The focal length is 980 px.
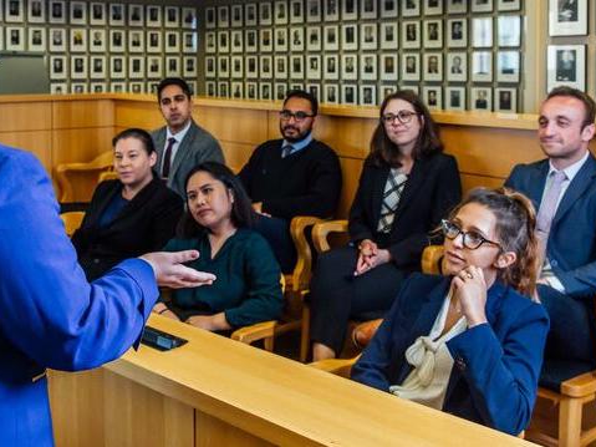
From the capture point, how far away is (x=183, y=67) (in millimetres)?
11738

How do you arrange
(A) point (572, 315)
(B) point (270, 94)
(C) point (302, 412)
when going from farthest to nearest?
1. (B) point (270, 94)
2. (A) point (572, 315)
3. (C) point (302, 412)

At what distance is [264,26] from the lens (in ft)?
35.8

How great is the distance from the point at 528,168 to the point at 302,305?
1.31 meters

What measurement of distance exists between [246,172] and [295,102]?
0.59 m

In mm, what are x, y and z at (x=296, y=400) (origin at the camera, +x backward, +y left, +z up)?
(-2182, 3, -392)

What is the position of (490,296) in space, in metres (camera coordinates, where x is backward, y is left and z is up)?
(-2.87, -0.56, -0.21)

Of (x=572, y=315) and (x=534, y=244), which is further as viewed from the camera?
(x=572, y=315)

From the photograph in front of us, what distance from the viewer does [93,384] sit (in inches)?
103

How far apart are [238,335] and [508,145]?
163 cm

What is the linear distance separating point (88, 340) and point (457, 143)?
3659mm

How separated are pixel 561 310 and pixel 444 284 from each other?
1023mm

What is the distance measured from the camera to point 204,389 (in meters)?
2.23

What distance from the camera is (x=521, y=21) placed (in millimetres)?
8057

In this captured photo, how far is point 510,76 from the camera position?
27.0 ft

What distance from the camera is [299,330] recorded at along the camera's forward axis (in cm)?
535

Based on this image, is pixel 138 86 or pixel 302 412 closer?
pixel 302 412

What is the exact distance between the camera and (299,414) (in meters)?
2.09

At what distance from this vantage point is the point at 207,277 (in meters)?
1.77

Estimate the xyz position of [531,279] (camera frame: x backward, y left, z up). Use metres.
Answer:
(-3.02, -0.71, -0.17)

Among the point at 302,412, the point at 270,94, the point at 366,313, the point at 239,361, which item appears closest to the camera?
the point at 302,412

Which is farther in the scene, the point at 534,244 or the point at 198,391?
the point at 534,244

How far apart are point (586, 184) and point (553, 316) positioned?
23.0 inches
